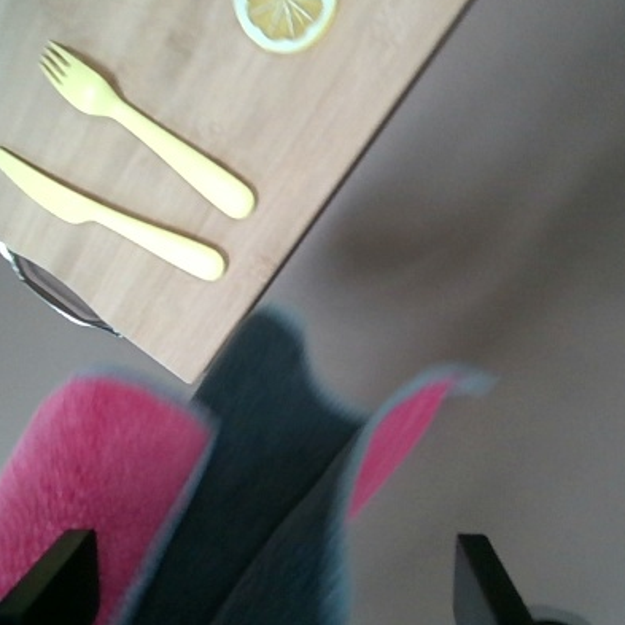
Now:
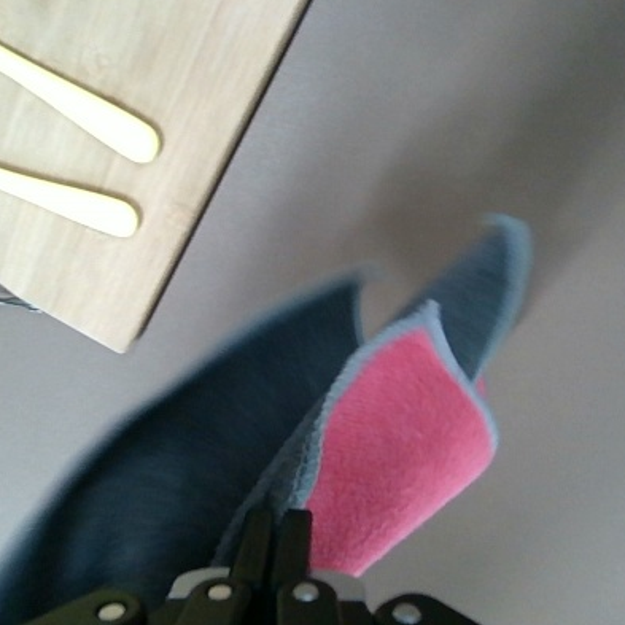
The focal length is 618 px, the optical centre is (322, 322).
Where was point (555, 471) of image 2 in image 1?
[580, 545]
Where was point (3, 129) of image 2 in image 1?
[118, 175]
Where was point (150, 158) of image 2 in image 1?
[243, 215]
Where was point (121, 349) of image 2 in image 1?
[189, 379]
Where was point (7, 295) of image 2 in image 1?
[94, 318]
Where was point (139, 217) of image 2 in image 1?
[225, 264]
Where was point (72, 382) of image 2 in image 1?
hidden
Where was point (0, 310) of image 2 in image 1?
[83, 330]
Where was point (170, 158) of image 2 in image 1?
[262, 217]
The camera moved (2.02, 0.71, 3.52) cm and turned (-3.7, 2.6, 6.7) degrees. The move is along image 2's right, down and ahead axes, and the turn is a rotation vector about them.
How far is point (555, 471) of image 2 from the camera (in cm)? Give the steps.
Match in image 1: (580, 545)
Lens distortion: small
Without the rotation = (580, 545) rotated by (3.7, -2.6, -6.7) degrees = (564, 469)
Shift in x = 564 − 555 = 9 px, too small to triangulate
Depth ≈ 40.9 cm
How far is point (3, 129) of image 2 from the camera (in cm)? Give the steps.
Match in image 1: (118, 175)
Lens distortion: small
Without the rotation = (118, 175) rotated by (3.7, -2.6, -6.7) degrees = (64, 157)
Shift in x = 64 − 3 = 61 px
Pixels from centre = 64 − 322 = -258 px
Depth = (focal length × move right − pixels from centre × move ahead) / shift = (618 × 2.02 − (-258) × 3.52) / 61 = (1248.36 − (-908.16)) / 61 = 2156.52 / 61 = 35.4 cm
